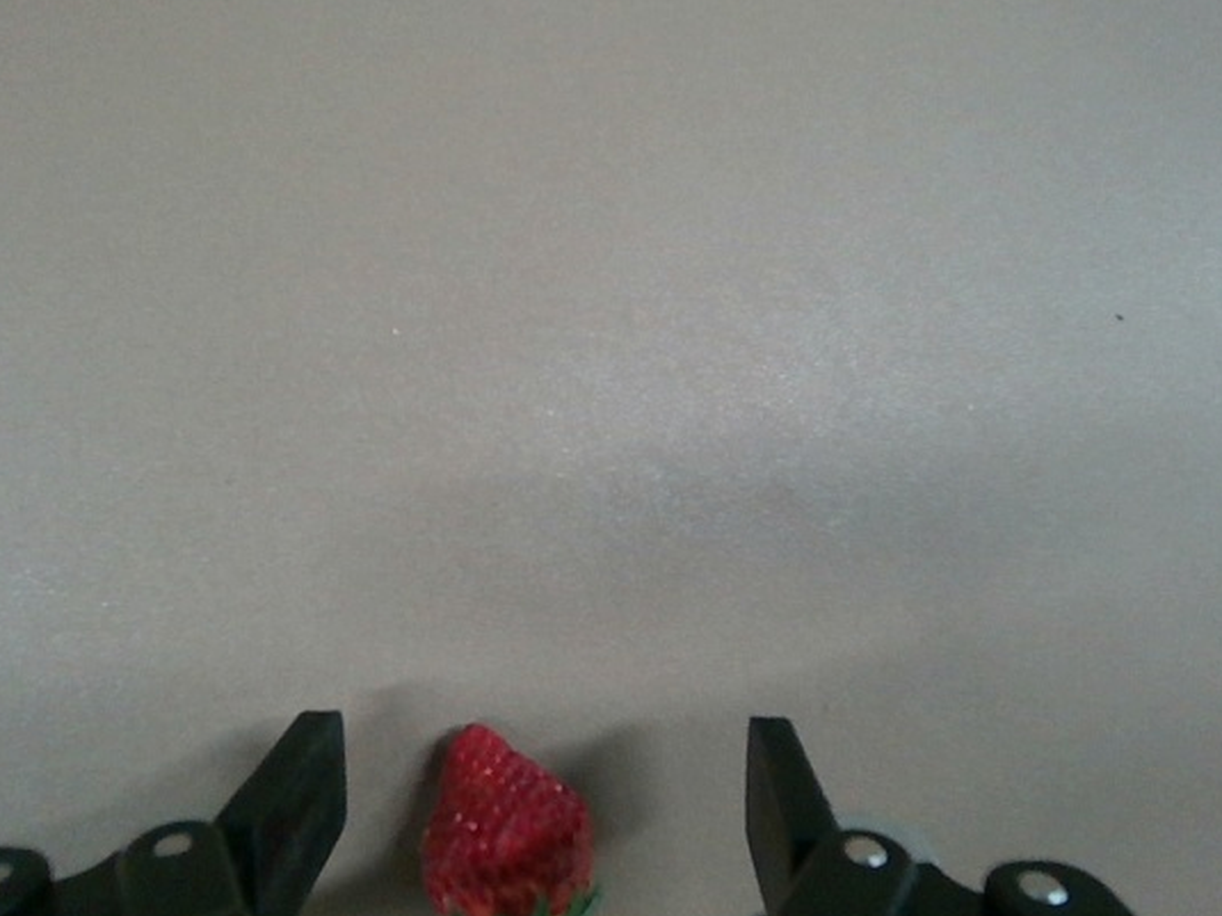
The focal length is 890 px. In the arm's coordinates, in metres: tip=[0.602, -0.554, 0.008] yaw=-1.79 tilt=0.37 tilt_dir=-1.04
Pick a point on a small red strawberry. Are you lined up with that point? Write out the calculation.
Small red strawberry: pixel (508, 846)
Where the gripper would land: (545, 783)
Gap right in the image ~ -0.009 m
Gap up in the image ~ -0.006 m
Image right, in the arm's axes = (cos(yaw), sin(yaw)) = (cos(-1.79), sin(-1.79)) = (-0.217, -0.976)
Image up, in the arm's axes = (-sin(yaw), cos(yaw)) = (0.976, -0.217)
Move = gap right * image right + gap up * image up = -0.009 * (-0.217, -0.976) + (-0.006) * (0.976, -0.217) = (-0.004, 0.010) m
Target = tip + move = (0.602, -0.554) + (-0.004, 0.010) = (0.598, -0.544) m
Length of the move = sqrt((-0.004)**2 + 0.010**2) = 0.011 m
Lined up (within 0.02 m)? 0.011 < 0.02, so yes
